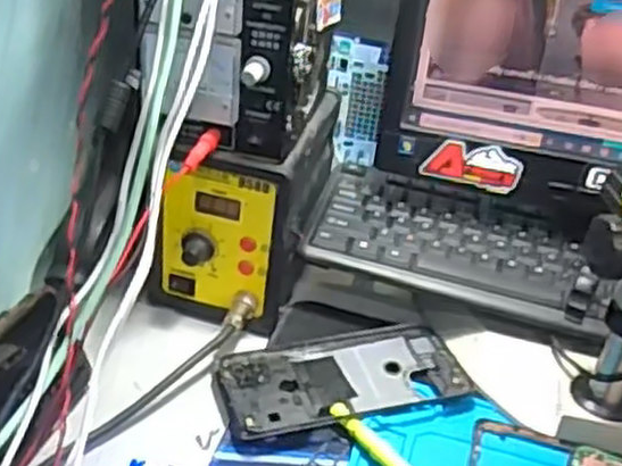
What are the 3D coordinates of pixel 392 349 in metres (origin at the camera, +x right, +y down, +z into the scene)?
(0.059, 0.084, 0.614)

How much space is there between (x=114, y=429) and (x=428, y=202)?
30.0cm

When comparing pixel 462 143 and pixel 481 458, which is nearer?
pixel 481 458

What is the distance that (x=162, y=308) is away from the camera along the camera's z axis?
63.5 centimetres

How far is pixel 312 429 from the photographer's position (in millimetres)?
545

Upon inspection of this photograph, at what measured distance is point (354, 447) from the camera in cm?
53.8

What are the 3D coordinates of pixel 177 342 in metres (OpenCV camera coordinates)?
(-0.096, 0.079, 0.611)

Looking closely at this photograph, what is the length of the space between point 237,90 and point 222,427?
21.6cm

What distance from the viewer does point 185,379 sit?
574 millimetres

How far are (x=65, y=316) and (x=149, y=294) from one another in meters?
0.189

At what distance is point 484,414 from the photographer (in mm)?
569

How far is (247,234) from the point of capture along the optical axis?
1.928 feet

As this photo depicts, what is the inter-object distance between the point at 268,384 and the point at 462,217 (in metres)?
0.213

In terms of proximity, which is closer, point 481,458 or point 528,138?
point 481,458

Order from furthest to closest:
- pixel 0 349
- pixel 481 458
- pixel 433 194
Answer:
pixel 433 194, pixel 481 458, pixel 0 349

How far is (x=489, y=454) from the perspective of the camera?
544 mm

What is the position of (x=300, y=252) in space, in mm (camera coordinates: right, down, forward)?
(-8, 15, 627)

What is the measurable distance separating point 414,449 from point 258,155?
0.698 ft

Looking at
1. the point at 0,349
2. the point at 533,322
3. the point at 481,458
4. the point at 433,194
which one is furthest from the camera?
the point at 433,194

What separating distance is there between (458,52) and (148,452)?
0.340 metres

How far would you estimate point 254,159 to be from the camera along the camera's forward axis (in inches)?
21.83

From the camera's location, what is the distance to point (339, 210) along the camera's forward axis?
0.656m

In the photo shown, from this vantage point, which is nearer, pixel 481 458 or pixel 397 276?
pixel 481 458
